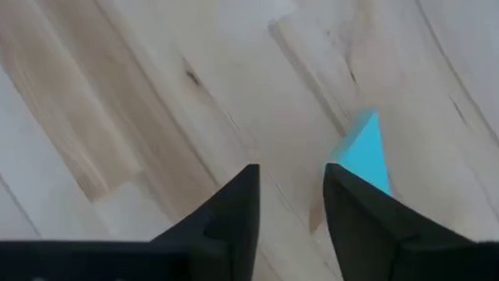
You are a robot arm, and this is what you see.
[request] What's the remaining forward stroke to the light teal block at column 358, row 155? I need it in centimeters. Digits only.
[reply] 6
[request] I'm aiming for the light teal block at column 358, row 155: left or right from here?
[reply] right
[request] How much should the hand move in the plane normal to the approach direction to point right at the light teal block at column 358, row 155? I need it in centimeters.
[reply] 4 to the right, 2 down
